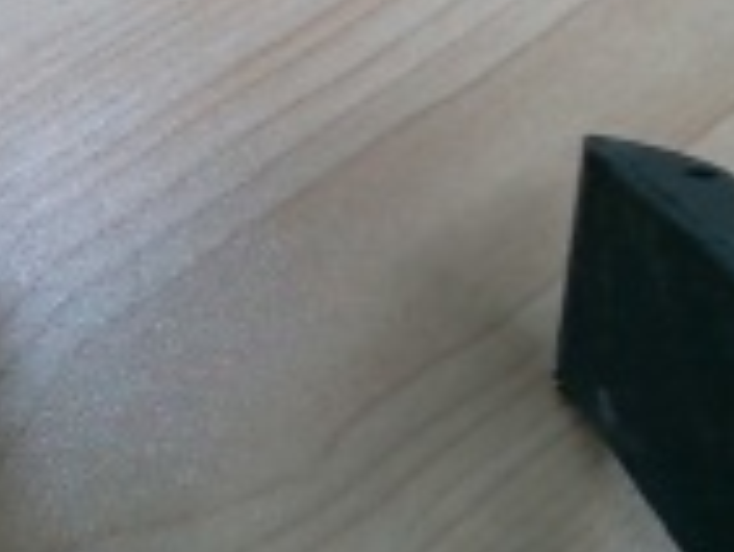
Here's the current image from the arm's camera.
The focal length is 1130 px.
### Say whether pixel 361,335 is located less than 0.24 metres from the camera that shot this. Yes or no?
Yes

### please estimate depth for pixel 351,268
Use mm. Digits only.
115

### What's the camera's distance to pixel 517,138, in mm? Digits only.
125

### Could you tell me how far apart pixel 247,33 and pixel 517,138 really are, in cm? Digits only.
3.1

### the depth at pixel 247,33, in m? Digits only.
0.125

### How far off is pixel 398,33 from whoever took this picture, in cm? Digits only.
12.8

